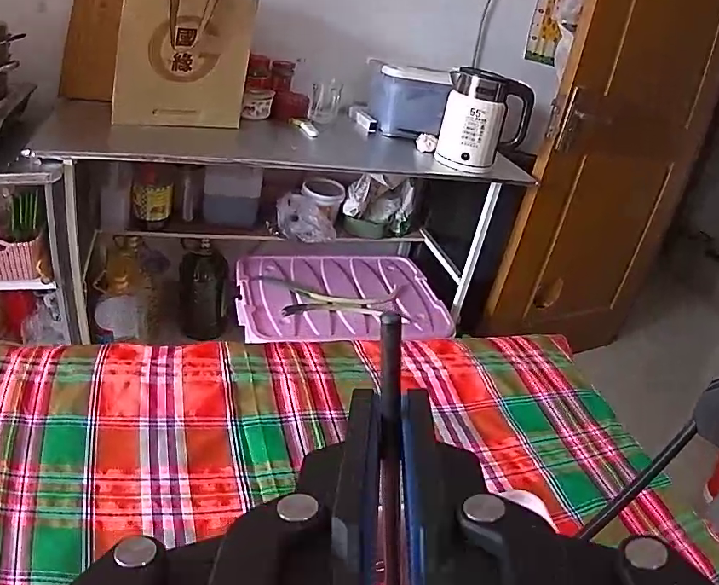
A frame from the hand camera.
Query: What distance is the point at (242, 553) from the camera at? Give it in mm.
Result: 70
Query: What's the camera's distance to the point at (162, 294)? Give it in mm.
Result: 1519
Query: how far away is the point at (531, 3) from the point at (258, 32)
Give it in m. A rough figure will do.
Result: 0.89
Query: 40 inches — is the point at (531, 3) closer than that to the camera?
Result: No.
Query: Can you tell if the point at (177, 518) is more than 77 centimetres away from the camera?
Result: No.
